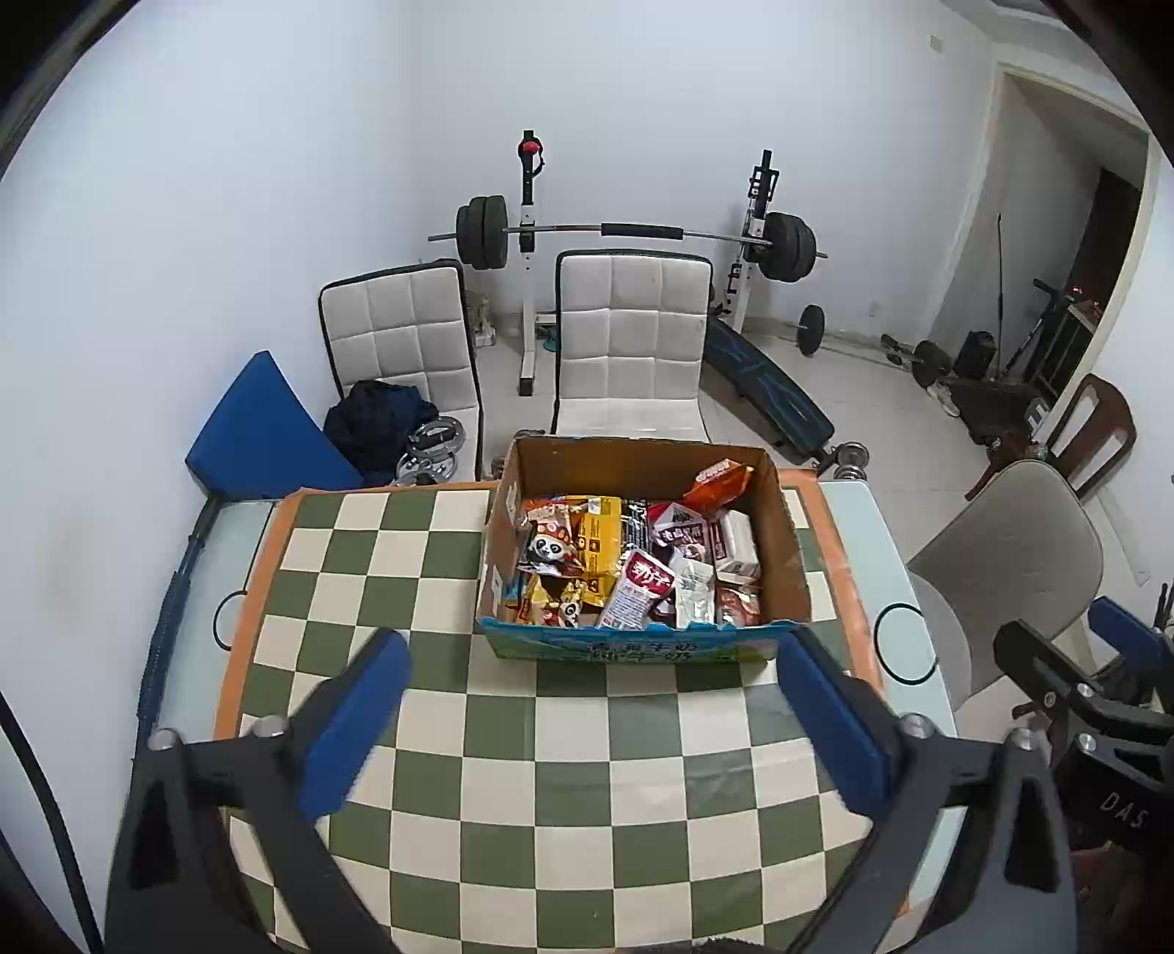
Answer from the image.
**Question:** Give an estimate of the distance between the red-and-white sachet at pixel [643, 584] and the orange bag at pixel [723, 477]. Give it in cm. Format: JSON
**Answer:** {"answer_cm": 16.6}

**Question:** The pale table at pixel [903, 588] from the panda-printed packet at pixel [547, 547], distance (cm)? Format: JSON
**Answer:** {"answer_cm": 54.3}

**Question:** How far away does the panda-printed packet at pixel [547, 547] sit from the point where this was shot (cm)? Format: JSON
**Answer:** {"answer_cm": 52.6}

